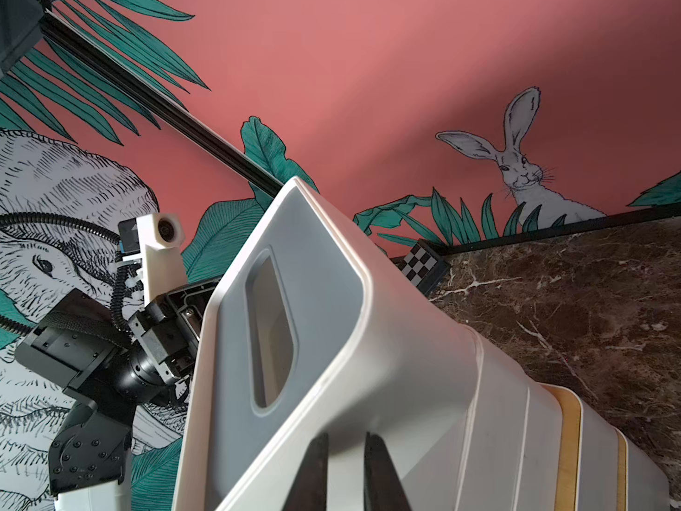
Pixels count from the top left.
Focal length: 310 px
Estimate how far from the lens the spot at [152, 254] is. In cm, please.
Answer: 27.5
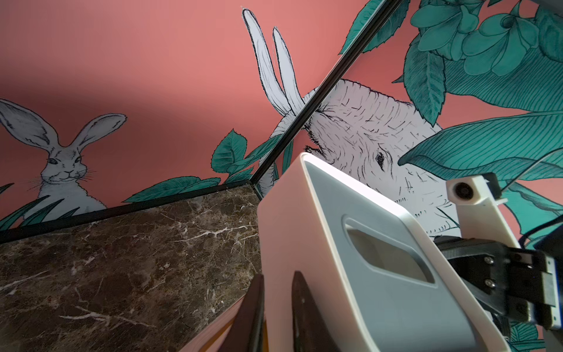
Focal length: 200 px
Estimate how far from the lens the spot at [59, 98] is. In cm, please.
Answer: 31.7
